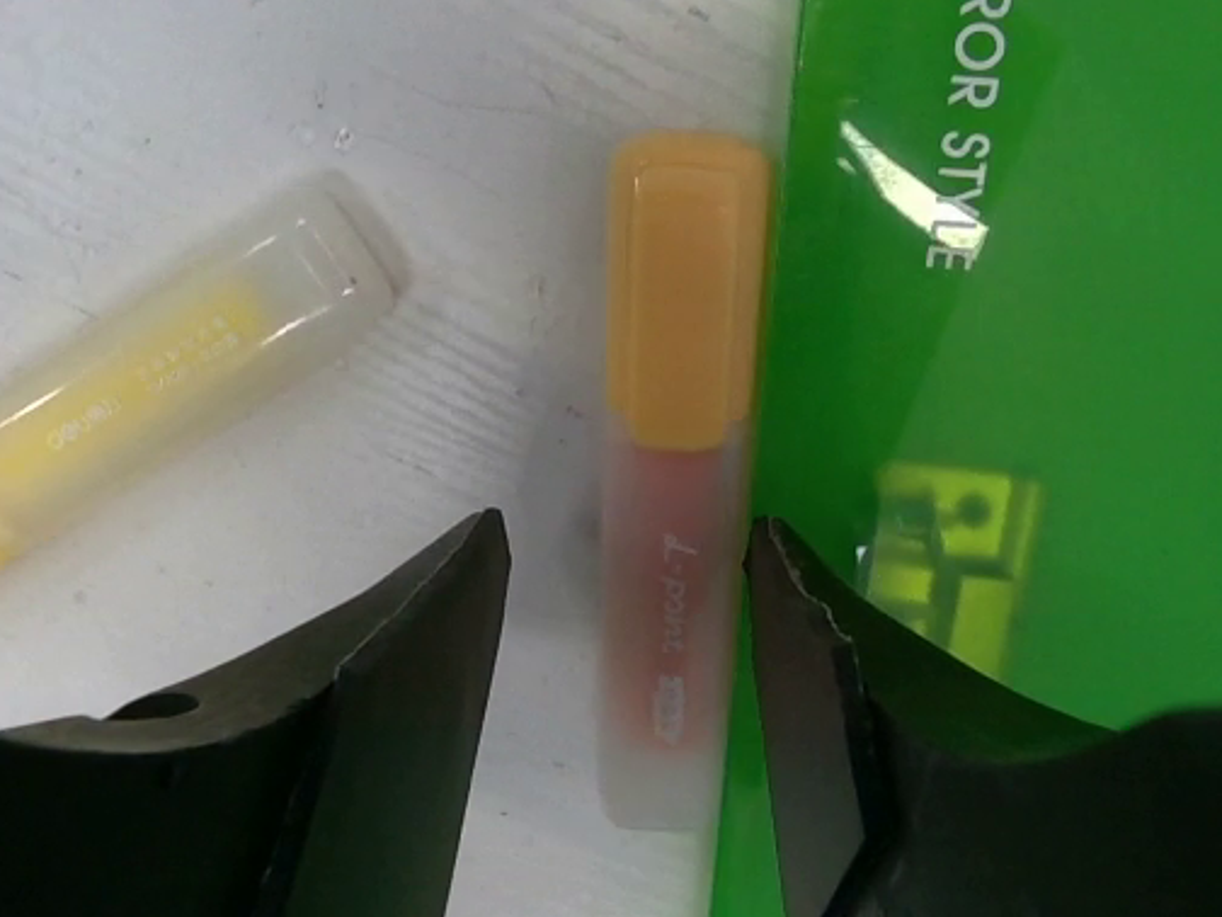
To slide the glossy green plastic folder toward the translucent pink barrel, which way should I push it, left or right, from the camera's view? Return JSON.
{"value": "left"}
A caption banner slides in from one edge of the photo. From which edge, top or bottom, must it come to cover the glossy green plastic folder before the translucent pink barrel? Return JSON.
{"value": "top"}
Trimming the image upward from its lower edge, which of the translucent pink barrel or the glossy green plastic folder is the first to be trimmed off? Return JSON.
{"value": "the translucent pink barrel"}
After rotating the image a quarter turn to the right, would the glossy green plastic folder sit above or below the translucent pink barrel? Return JSON.
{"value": "below"}
